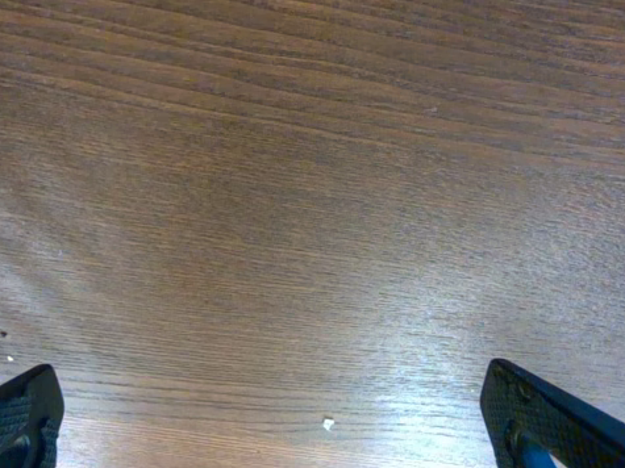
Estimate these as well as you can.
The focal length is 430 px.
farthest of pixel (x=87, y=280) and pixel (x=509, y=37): Pixel (x=87, y=280)
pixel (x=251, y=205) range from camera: 18 cm
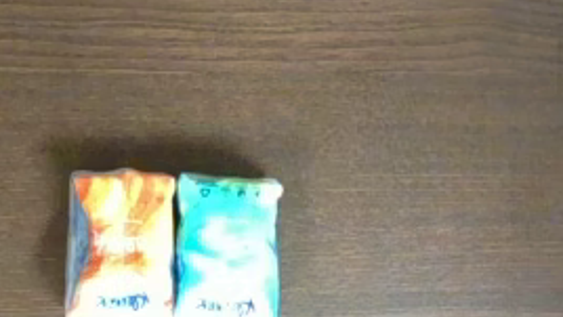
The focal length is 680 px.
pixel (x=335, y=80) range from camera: 37 cm
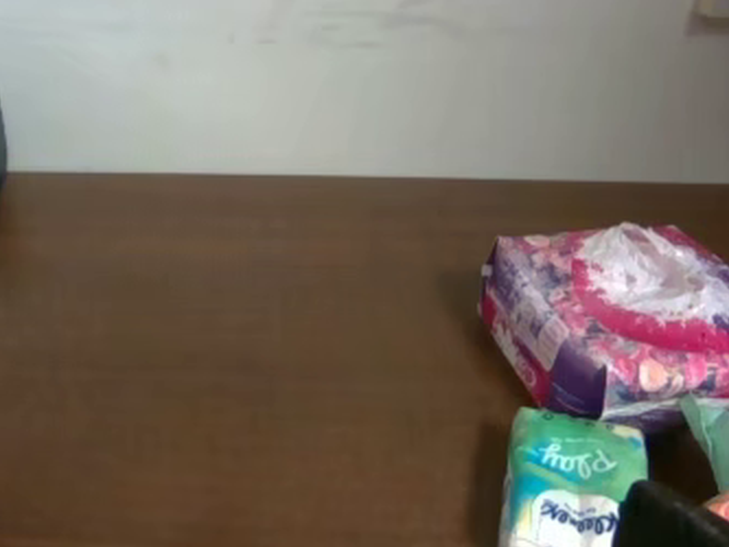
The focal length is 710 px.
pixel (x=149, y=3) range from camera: 53 cm
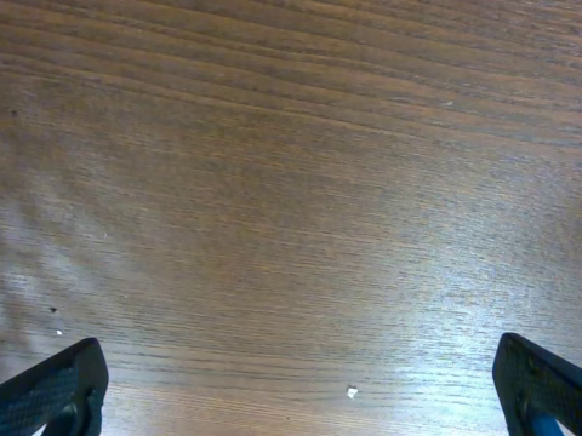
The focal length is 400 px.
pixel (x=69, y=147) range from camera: 18 cm
